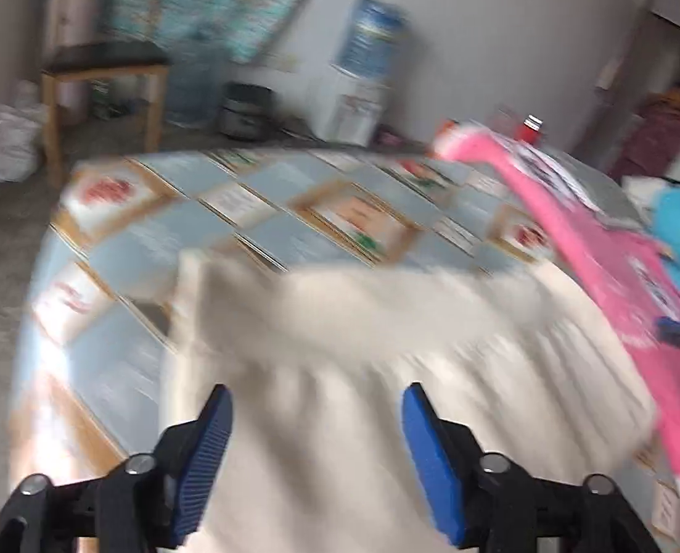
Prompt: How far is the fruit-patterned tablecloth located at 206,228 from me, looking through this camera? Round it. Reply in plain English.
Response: Looking through the camera, the fruit-patterned tablecloth located at 206,228 is about 0.36 meters away.

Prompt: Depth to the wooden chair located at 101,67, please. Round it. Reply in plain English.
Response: The distance between the lens and the wooden chair located at 101,67 is 0.82 meters.

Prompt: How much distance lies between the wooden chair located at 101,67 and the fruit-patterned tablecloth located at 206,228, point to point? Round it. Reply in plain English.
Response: The distance separating the wooden chair located at 101,67 and the fruit-patterned tablecloth located at 206,228 is roughly 0.92 meters.

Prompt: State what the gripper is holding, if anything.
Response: The gripper doesn't appear to be holding anything.

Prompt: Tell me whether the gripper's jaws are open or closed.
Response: The gripper's two jaws are open, with a wide gap between them.

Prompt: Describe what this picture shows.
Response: A gripper with blue-padded jaws is over a cream piece of fabric spread on a table with a patterned cover, with a pink cloth to the right and a chair and water dispenser in the background.

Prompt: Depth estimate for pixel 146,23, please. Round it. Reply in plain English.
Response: From the look of it, pixel 146,23 is 1.24 meters from the camera.

